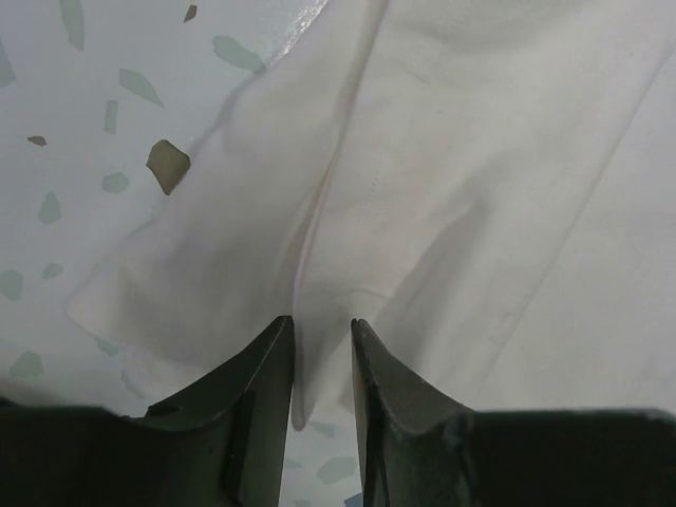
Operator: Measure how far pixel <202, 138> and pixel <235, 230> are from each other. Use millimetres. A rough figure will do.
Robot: 33 mm
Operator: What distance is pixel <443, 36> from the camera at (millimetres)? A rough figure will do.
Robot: 131 mm
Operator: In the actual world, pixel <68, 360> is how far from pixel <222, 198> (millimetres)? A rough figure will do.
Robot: 93 mm
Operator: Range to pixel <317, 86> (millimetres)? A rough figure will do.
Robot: 134 mm
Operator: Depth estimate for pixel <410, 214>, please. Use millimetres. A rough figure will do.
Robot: 152 mm
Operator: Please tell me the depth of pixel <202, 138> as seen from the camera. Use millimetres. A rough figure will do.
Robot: 140 mm
